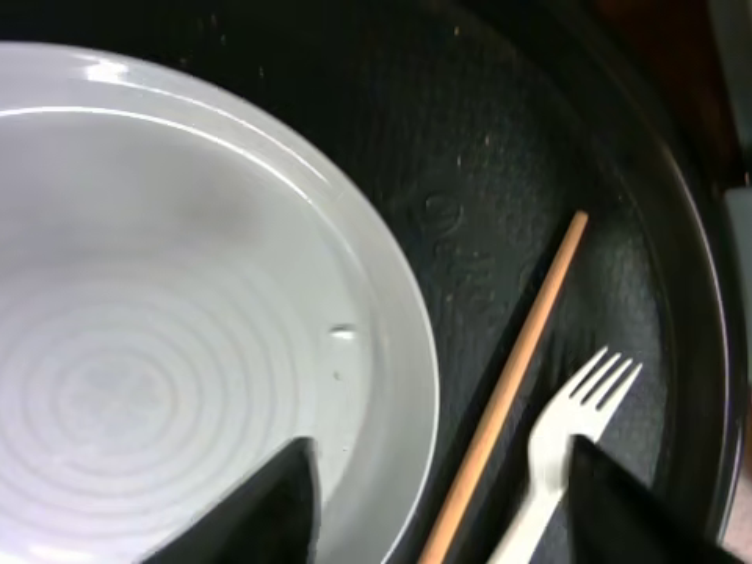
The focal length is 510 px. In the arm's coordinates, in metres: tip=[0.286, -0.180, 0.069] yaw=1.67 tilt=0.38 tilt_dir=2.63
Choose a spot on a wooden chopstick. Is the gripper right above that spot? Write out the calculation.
Wooden chopstick: at (514, 368)
Going straight down, the gripper lands at: (389, 355)
Error right in the picture ≈ 0.043 m
Error up in the picture ≈ -0.006 m
Picture right, in the arm's axes = (cos(yaw), sin(yaw)) = (cos(1.67), sin(1.67)) = (-0.099, 0.995)
Picture up, in the arm's axes = (-sin(yaw), cos(yaw)) = (-0.995, -0.099)
Move = error right · picture right + error up · picture up = 0.043 · (-0.099, 0.995) + (-0.006) · (-0.995, -0.099) = (0.002, 0.043) m
New position = tip + move = (0.286, -0.180) + (0.002, 0.043) = (0.288, -0.137) m
Length of the move = √(0.002² + 0.043²) = 0.043 m
Lined up (within 0.02 m)? 0.043 ≥ 0.02, so no
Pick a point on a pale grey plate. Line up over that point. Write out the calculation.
Pale grey plate: at (129, 345)
Going straight down, the gripper lands at: (389, 355)
Error right in the picture ≈ -0.076 m
Error up in the picture ≈ 0.009 m
Picture right, in the arm's axes = (cos(yaw), sin(yaw)) = (cos(1.67), sin(1.67)) = (-0.099, 0.995)
Picture up, in the arm's axes = (-sin(yaw), cos(yaw)) = (-0.995, -0.099)
Move = error right · picture right + error up · picture up = -0.076 · (-0.099, 0.995) + 0.009 · (-0.995, -0.099) = (-0.001, -0.077) m
New position = tip + move = (0.286, -0.180) + (-0.001, -0.077) = (0.285, -0.257) m
Length of the move = √((-0.001)² + (-0.077)²) = 0.077 m
Lined up before moving (within 0.02 m)? 0.077 ≥ 0.02, so no
